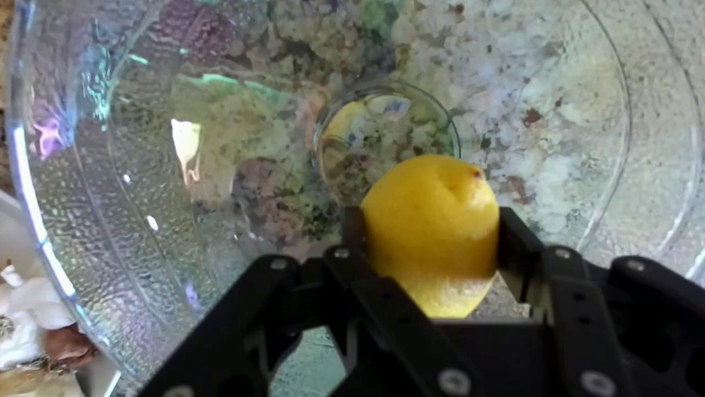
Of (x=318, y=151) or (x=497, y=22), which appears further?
(x=318, y=151)

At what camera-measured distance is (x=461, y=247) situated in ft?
0.474

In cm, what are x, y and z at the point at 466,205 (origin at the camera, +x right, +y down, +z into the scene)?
(4.0, 0.2, 14.6)

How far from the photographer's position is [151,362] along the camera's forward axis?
208mm

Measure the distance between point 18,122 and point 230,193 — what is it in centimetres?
12.1

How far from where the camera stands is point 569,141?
0.228 m

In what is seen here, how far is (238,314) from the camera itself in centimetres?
9.5

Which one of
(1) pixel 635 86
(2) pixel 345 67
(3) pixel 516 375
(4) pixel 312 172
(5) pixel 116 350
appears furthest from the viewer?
(4) pixel 312 172

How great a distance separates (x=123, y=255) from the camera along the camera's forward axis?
0.690 ft

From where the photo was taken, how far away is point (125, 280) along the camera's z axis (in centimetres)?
21.0

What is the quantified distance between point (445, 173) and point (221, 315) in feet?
0.313

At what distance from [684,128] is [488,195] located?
87 mm

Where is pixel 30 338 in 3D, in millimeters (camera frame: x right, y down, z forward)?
(-227, 97, 283)

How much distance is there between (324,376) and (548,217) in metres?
0.165

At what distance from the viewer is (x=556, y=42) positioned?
21.3 centimetres

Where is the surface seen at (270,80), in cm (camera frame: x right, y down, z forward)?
(-5.1, -7.2, 24.2)

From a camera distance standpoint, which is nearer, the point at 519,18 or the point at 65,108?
the point at 65,108

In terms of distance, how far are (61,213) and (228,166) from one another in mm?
98

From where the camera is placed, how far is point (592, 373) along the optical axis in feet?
0.233

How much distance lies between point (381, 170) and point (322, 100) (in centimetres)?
5.6

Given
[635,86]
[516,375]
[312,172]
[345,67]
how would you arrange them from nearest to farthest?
[516,375], [635,86], [345,67], [312,172]

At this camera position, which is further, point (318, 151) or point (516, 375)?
point (318, 151)

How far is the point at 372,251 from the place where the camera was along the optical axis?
6.06 inches
